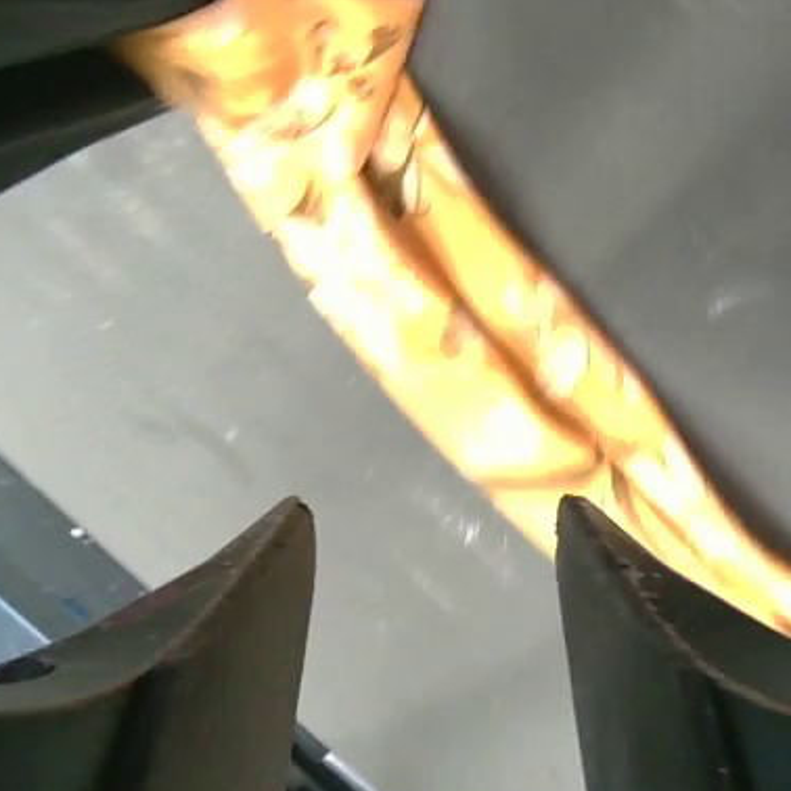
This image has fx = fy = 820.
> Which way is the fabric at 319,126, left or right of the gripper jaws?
left
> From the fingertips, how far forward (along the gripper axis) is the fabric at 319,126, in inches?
3
